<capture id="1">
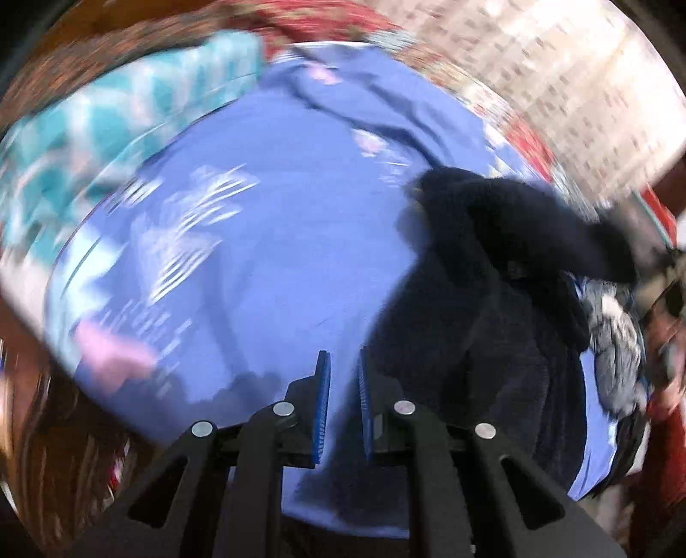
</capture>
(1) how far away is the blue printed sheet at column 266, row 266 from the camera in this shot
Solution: It's about 272 mm away.
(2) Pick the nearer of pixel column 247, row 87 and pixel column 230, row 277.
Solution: It's pixel column 230, row 277.
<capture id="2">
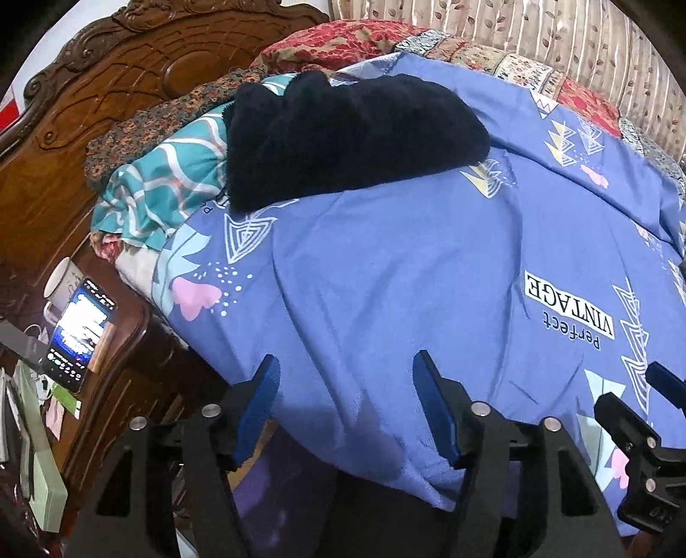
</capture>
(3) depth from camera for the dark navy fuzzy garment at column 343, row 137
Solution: Around 349 mm.
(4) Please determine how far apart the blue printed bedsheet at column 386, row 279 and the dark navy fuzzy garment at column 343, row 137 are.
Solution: I get 235 mm.
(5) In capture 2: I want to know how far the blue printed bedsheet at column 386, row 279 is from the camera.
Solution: Approximately 279 mm.
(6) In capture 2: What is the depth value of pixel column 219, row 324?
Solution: About 265 mm.
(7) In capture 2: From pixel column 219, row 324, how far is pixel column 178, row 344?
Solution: About 217 mm.
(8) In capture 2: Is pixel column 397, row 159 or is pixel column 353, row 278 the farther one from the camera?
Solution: Probably pixel column 397, row 159.
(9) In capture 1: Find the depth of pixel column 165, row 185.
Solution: It's roughly 262 mm from the lens.
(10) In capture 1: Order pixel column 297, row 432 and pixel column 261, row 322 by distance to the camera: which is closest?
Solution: Pixel column 297, row 432.
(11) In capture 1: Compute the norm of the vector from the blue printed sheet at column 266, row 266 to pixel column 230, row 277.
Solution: ~42 mm
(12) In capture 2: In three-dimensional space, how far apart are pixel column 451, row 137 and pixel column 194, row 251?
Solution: 462 mm or so.
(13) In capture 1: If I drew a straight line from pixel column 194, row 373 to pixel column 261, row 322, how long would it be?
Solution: They're about 81 mm apart.
